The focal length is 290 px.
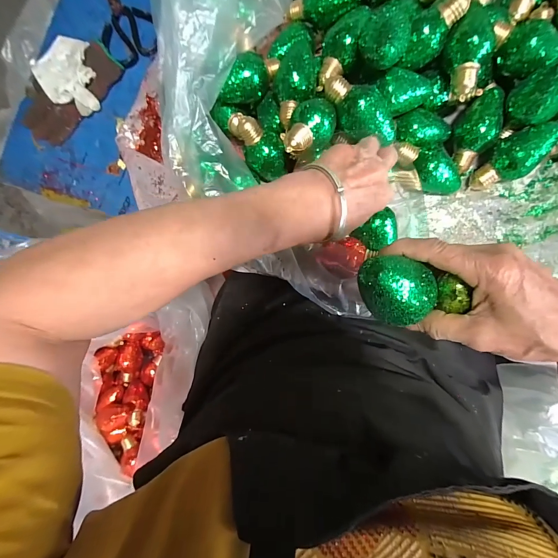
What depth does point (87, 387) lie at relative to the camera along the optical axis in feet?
1.902

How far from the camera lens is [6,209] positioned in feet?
4.400

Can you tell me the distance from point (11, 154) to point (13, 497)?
1.972 feet

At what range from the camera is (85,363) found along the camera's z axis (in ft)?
1.883

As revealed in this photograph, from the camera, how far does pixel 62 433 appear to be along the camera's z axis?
14.9 cm

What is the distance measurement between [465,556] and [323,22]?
537 mm

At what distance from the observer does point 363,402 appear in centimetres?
22.3

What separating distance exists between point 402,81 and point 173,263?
338 millimetres

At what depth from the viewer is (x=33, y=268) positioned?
16.1cm

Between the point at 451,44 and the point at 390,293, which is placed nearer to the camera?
the point at 390,293

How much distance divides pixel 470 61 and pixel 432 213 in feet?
0.552

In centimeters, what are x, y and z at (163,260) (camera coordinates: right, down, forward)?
(-7.2, -1.2, 18.4)

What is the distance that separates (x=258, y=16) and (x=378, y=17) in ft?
0.653

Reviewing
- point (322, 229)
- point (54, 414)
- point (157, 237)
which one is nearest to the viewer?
point (54, 414)

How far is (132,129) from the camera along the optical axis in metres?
0.463

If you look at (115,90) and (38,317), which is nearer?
(38,317)

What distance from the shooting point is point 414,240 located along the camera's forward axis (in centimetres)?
21.1

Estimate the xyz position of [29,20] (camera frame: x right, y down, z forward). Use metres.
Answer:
(-0.543, -0.563, 0.637)

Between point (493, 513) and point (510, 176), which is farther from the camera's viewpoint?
point (510, 176)

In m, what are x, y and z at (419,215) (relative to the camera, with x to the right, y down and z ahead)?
(0.190, -0.086, 0.396)

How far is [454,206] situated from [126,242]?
39.5 cm

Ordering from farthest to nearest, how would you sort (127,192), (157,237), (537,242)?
(127,192)
(537,242)
(157,237)

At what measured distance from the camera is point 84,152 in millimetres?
482
